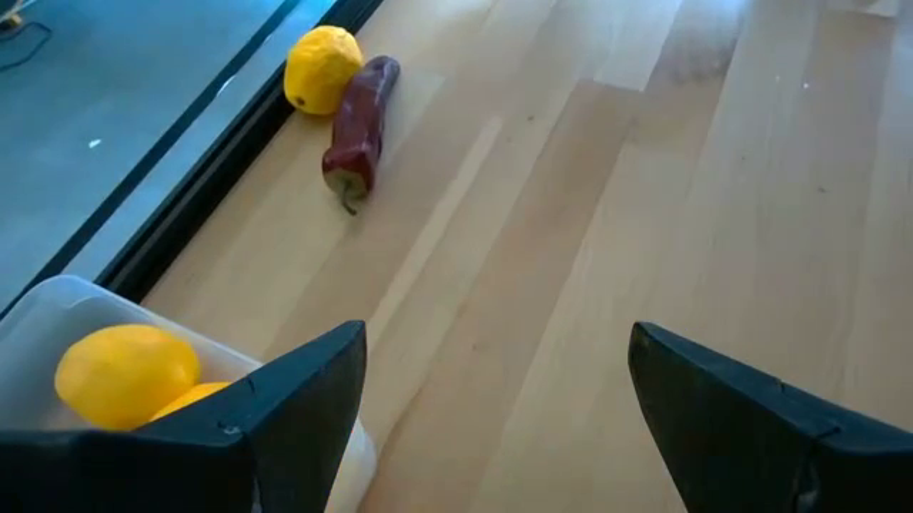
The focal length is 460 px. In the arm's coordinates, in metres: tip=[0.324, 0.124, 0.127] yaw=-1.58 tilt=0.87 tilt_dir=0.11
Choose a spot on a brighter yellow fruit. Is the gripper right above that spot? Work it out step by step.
Brighter yellow fruit: pixel (324, 63)
Going straight down, the gripper lands at: (522, 435)
Offset right in the picture ≈ -0.118 m
Offset up in the picture ≈ 0.238 m
Picture right, in the arm's axes = (cos(yaw), sin(yaw)) = (cos(-1.58), sin(-1.58)) = (-0.009, -1.000)
Picture up, in the arm's axes = (-sin(yaw), cos(yaw)) = (1.000, -0.009)
Move = offset right * picture right + offset up * picture up = -0.118 * (-0.009, -1.000) + 0.238 * (1.000, -0.009) = (0.239, 0.116) m
New position = tip + move = (0.324, 0.124) + (0.239, 0.116) = (0.563, 0.240) m
Distance to move = sqrt(0.239^2 + 0.116^2) = 0.266 m
Lined up (within 0.02 m)? 0.266 >= 0.02, so no
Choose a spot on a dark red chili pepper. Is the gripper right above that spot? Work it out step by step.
Dark red chili pepper: pixel (353, 154)
Going straight down, the gripper lands at: (522, 435)
Offset right in the picture ≈ -0.092 m
Offset up in the picture ≈ 0.161 m
Picture right, in the arm's axes = (cos(yaw), sin(yaw)) = (cos(-1.58), sin(-1.58)) = (-0.009, -1.000)
Picture up, in the arm's axes = (-sin(yaw), cos(yaw)) = (1.000, -0.009)
Move = offset right * picture right + offset up * picture up = -0.092 * (-0.009, -1.000) + 0.161 * (1.000, -0.009) = (0.162, 0.091) m
New position = tip + move = (0.324, 0.124) + (0.162, 0.091) = (0.486, 0.215) m
Distance to move = sqrt(0.162^2 + 0.091^2) = 0.186 m
Lined up (within 0.02 m)? 0.186 >= 0.02, so no
